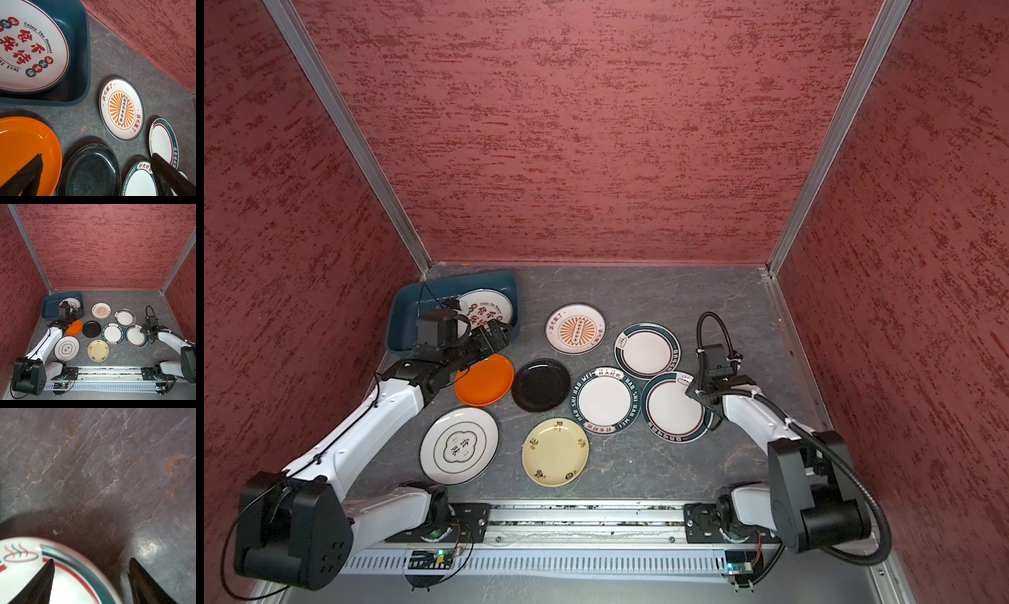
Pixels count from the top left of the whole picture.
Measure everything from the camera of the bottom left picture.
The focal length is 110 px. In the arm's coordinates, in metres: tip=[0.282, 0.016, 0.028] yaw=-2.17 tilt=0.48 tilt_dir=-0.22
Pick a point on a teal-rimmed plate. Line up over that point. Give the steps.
Teal-rimmed plate: pixel (20, 577)
Where the gripper would land: (92, 555)
Error right in the picture: about -0.074 m
Error up in the picture: about -0.024 m
Picture right, in the arm's axes = (cos(yaw), sin(yaw)) = (cos(-2.17), sin(-2.17)) = (-0.564, -0.826)
Picture up, in the arm's axes = (-sin(yaw), cos(yaw)) = (0.826, -0.564)
Move = error right * picture right + error up * picture up = -0.074 * (-0.564, -0.826) + (-0.024) * (0.826, -0.564) = (0.022, 0.075) m
Goal = tip + move = (0.282, 0.016) + (0.022, 0.075) = (0.304, 0.091) m
Length of the move = sqrt(0.022^2 + 0.075^2) = 0.078 m
Lined up already (within 0.02 m)? 0.078 >= 0.02, so no
